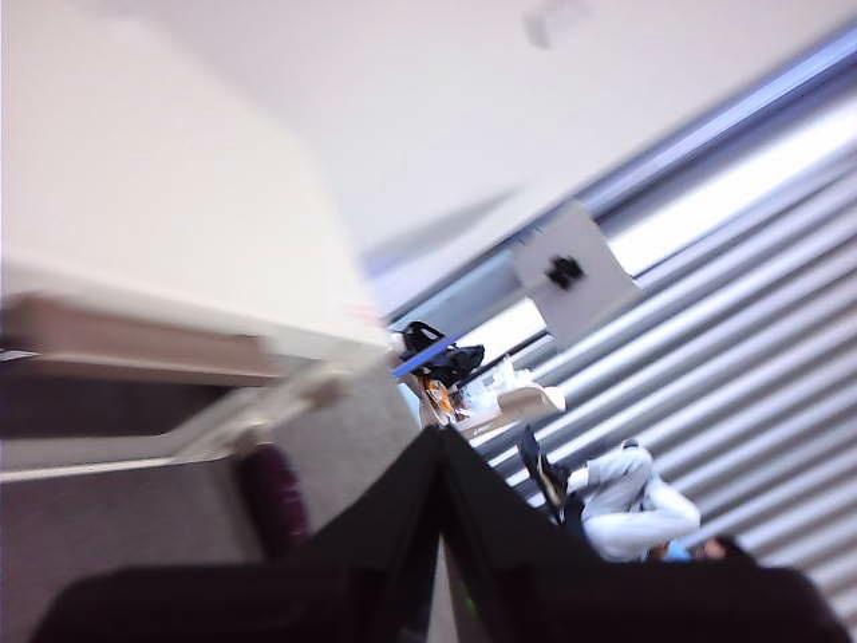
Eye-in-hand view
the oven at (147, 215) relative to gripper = Left: 5.5 inches; up: 0.6 inches; forward: 7.4 inches.
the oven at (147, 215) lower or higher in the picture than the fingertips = Higher.
